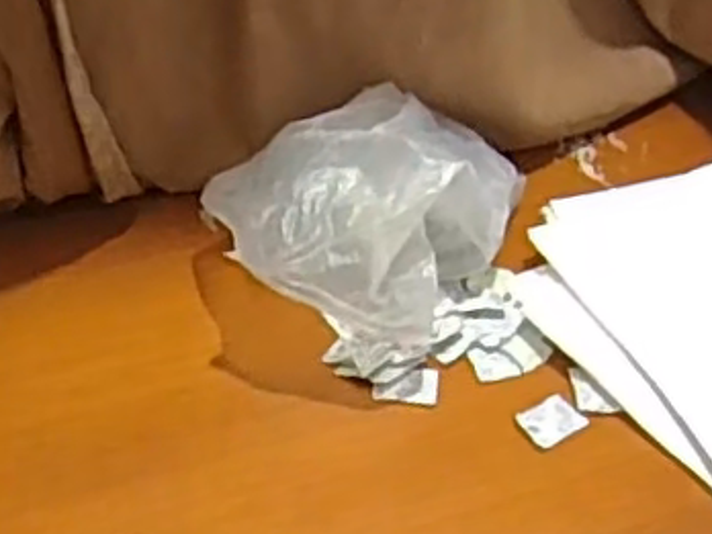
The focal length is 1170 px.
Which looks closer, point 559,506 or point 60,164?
point 559,506

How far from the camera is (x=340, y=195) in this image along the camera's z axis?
0.747m

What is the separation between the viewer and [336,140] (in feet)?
2.477

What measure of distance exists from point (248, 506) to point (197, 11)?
325 millimetres

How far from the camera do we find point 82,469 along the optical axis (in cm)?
71.3

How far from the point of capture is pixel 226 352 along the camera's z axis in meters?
0.799

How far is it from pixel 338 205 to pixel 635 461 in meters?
0.241

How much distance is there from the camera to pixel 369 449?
74.2 cm

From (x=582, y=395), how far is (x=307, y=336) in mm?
188

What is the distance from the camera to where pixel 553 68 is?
0.891 m

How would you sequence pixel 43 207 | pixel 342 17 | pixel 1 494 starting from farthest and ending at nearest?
pixel 43 207 → pixel 342 17 → pixel 1 494

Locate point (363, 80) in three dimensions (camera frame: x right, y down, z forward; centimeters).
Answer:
(0.5, -13.3, 83.5)

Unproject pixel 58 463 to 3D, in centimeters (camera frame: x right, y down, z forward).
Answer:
(-18.5, 12.2, 71.5)

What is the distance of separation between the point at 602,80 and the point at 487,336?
0.850 feet

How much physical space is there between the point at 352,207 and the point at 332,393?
128 mm

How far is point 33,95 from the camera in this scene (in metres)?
0.764

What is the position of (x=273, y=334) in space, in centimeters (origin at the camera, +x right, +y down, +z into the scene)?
(-5.8, 4.7, 81.9)

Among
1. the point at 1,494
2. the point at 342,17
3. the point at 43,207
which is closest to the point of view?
the point at 1,494

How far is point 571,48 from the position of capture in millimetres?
903

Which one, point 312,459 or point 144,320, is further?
point 144,320

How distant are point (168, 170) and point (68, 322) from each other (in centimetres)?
13.6

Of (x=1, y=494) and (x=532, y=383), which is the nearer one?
(x=1, y=494)

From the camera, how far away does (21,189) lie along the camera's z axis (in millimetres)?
830
